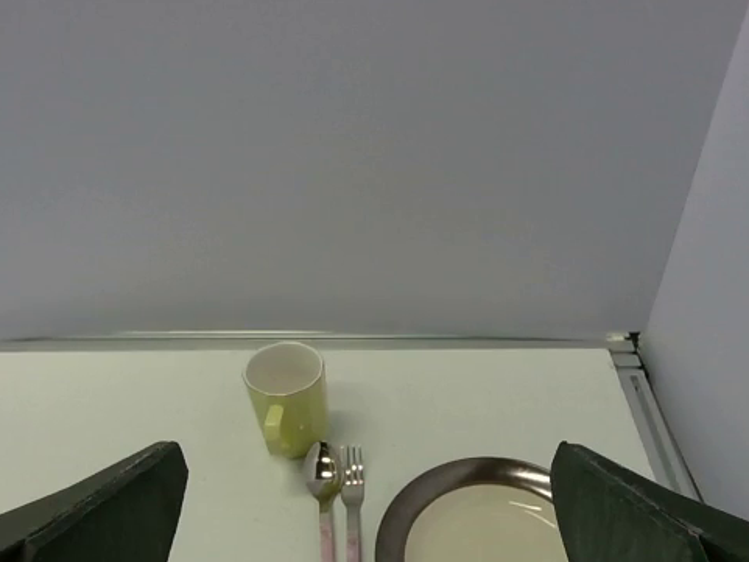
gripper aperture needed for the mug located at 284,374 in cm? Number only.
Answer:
7.3
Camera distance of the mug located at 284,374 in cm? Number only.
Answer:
64.3
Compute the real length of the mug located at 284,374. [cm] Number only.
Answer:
11.6
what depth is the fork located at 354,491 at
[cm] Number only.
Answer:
63.5
